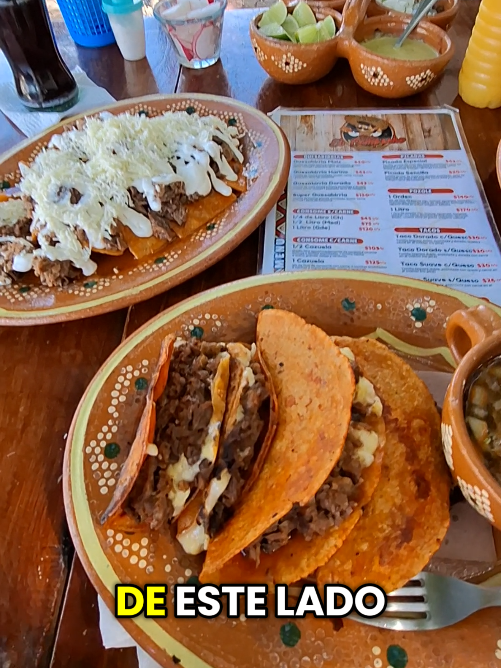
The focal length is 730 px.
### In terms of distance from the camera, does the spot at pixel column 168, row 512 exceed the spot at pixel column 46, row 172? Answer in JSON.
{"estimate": false}

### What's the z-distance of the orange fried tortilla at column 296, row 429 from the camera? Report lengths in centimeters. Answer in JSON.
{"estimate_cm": 37.8}

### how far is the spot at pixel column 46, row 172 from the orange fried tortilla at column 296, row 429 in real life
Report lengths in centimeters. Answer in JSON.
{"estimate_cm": 26.9}

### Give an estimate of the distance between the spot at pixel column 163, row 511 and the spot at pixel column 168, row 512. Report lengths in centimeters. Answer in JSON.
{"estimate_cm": 0.3}

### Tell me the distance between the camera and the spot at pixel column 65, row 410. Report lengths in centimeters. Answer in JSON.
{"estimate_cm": 43.7}

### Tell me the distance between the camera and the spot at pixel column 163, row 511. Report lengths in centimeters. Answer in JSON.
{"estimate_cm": 36.4}

